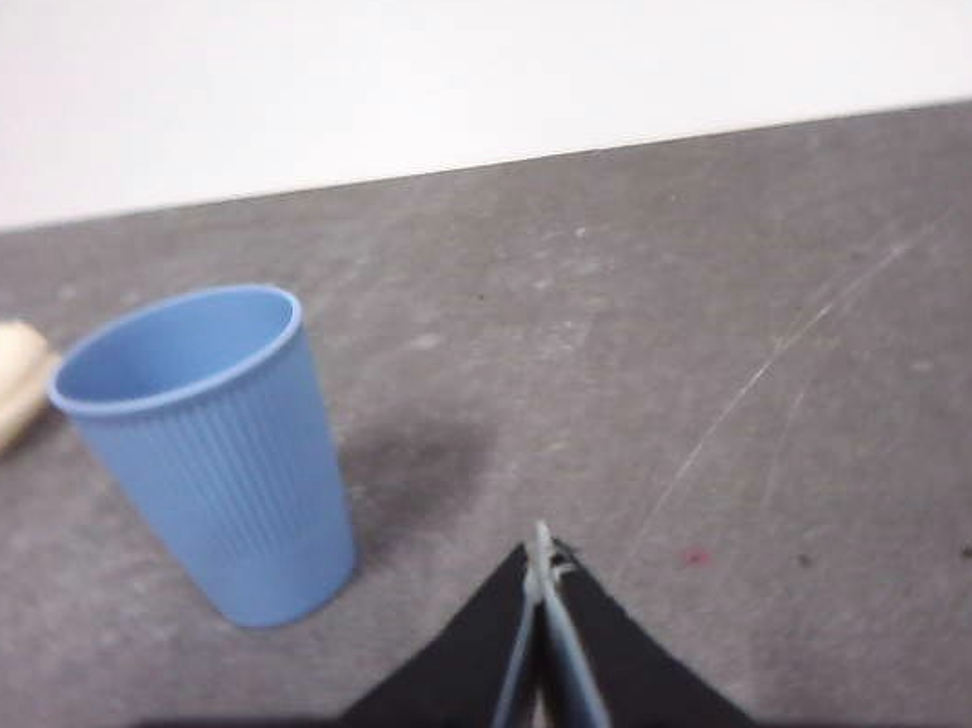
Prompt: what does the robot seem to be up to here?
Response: probably reaching for the cup

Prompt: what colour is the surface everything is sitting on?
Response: it's a dull grey.

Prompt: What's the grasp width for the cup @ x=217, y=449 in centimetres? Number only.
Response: 7.2

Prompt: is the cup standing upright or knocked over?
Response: it's standing upright.

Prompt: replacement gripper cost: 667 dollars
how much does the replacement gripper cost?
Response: 667 dollars

